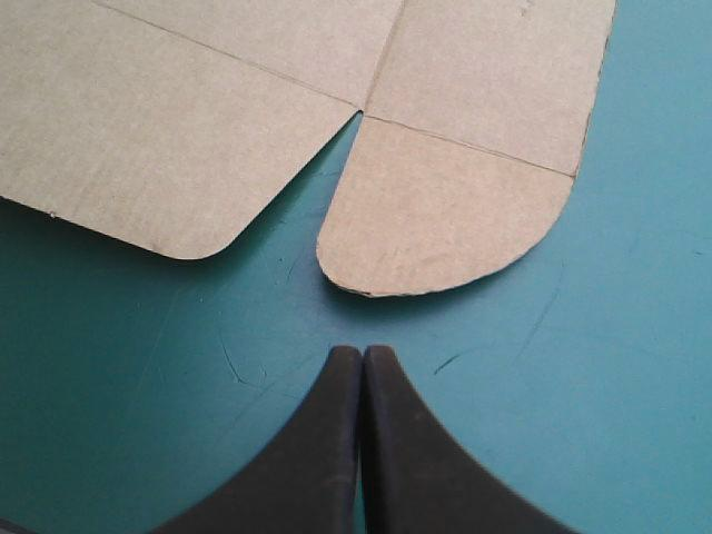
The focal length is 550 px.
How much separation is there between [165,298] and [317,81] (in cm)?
11.6

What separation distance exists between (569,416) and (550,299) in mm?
44

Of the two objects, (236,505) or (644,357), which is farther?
(644,357)

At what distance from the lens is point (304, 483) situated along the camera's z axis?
0.070 meters

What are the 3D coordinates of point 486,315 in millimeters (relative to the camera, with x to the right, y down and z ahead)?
(52, 29, 218)

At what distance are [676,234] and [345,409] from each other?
0.647ft

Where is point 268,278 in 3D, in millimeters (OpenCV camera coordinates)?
(-35, 15, 221)

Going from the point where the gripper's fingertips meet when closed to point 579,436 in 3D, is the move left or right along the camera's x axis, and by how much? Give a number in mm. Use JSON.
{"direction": "right", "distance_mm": 81}

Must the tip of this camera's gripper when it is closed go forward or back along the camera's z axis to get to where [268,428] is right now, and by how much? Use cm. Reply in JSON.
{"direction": "forward", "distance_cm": 8.1}

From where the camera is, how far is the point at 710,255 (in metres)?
0.228

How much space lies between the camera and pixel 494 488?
7.0 cm

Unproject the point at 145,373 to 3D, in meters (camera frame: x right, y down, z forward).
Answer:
(-0.079, 0.050, 0.208)

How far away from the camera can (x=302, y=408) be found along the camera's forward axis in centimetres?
9.1

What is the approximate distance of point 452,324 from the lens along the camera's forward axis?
217 millimetres

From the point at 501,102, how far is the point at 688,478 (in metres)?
0.165

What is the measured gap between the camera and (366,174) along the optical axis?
234 mm

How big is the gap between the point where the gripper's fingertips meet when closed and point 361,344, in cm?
9.2

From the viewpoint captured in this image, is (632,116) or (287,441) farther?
(632,116)

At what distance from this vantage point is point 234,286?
220 millimetres

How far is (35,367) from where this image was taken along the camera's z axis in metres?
0.208

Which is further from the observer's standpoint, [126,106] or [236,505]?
[126,106]

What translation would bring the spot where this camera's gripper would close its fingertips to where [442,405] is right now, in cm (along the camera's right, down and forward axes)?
(3.2, 3.0, 8.5)

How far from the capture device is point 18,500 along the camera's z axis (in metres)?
0.193

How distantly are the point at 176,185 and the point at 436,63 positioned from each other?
0.423ft

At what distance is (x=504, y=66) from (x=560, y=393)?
14.6 cm
